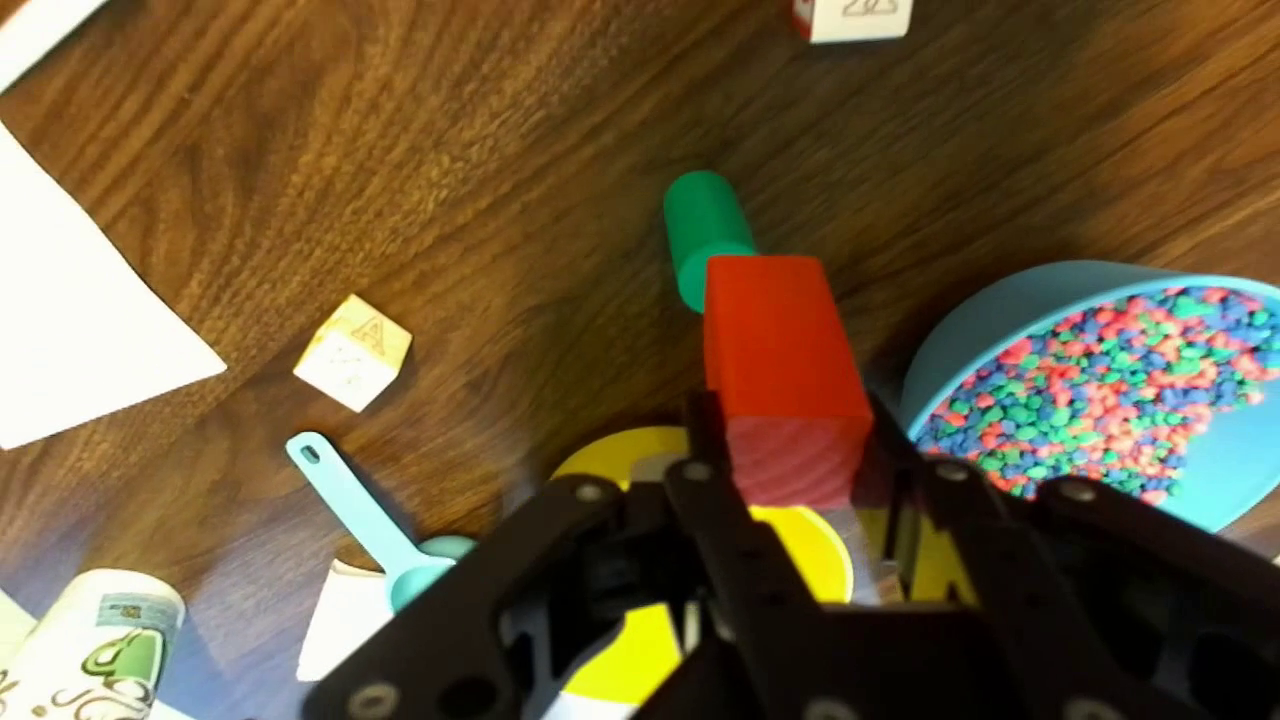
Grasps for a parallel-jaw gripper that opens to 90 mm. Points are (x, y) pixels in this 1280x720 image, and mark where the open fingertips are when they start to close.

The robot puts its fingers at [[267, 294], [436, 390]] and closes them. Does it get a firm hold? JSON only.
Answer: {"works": true}

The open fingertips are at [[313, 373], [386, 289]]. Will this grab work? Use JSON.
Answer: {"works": true}

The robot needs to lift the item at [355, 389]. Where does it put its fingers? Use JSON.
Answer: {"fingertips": [[295, 286], [417, 390]]}

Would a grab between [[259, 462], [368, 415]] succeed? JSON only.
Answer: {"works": false, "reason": "off_balance"}

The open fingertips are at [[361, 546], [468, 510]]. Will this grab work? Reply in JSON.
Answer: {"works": true}

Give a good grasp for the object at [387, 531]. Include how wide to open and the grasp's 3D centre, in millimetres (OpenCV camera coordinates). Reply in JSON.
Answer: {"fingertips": [[331, 526], [437, 487]], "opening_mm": 64, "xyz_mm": [-134, 74, 376]}

